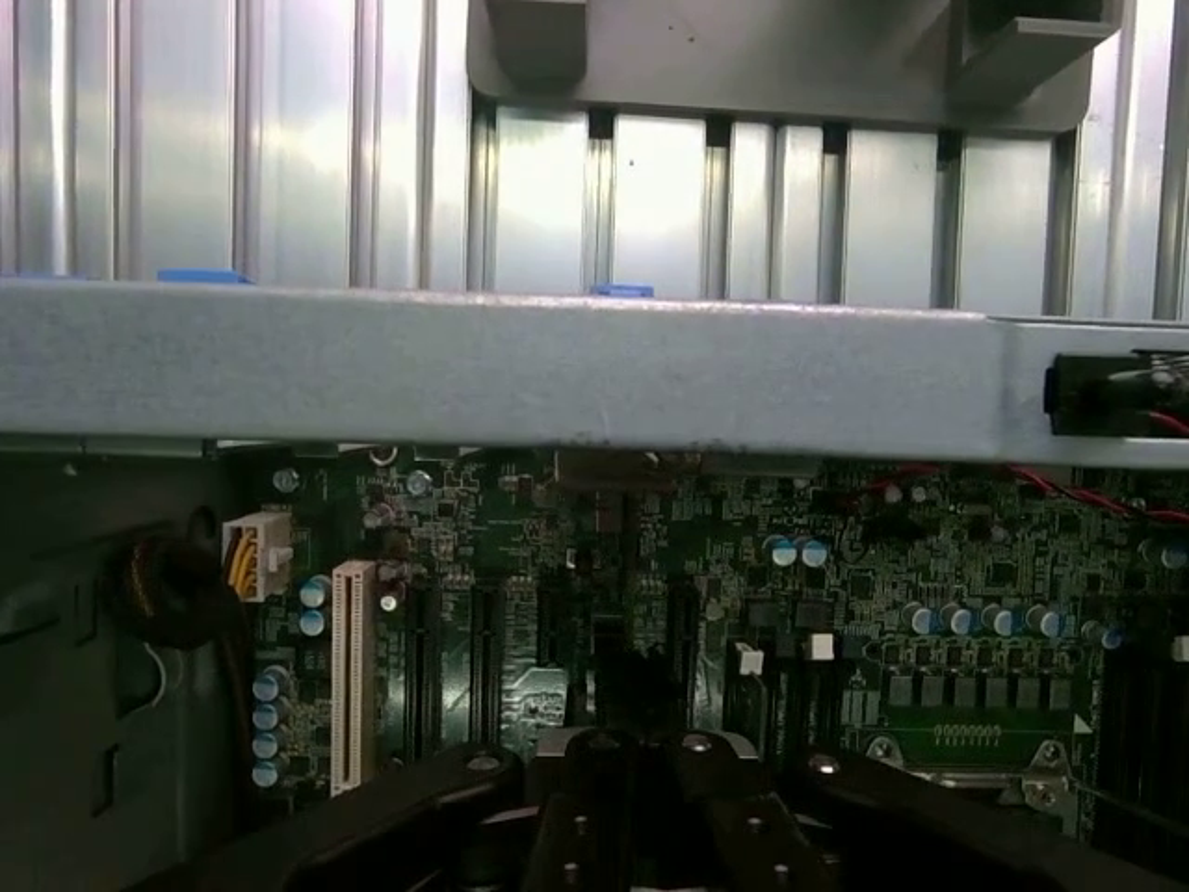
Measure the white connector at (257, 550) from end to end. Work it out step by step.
True size ~ 2.5 cm
Edges: (255, 514), (260, 601)
Size in the image = sqrt((260 - 255)**2 + (601 - 514)**2) = 87 px
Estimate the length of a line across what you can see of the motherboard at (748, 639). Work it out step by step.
True size ~ 27.5 cm
Edges: (255, 622), (1111, 652)
Size in the image = sqrt((1111 - 255)**2 + (652 - 622)**2) = 857 px
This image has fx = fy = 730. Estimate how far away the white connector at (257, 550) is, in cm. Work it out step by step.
Depth = focal length * true size / size in the image = 730 * 2.5 / 87 = 21.0 cm
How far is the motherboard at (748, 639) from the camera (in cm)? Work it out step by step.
Depth = focal length * true size / size in the image = 730 * 27.5 / 857 = 23.4 cm
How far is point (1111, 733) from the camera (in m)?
0.236
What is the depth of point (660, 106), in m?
0.242
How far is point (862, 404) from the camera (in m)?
0.080
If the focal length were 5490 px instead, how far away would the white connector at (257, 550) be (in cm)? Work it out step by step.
Depth = focal length * true size / size in the image = 5490 * 2.5 / 87 = 157.8 cm
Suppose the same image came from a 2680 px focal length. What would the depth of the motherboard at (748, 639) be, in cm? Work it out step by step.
Depth = focal length * true size / size in the image = 2680 * 27.5 / 857 = 86.0 cm
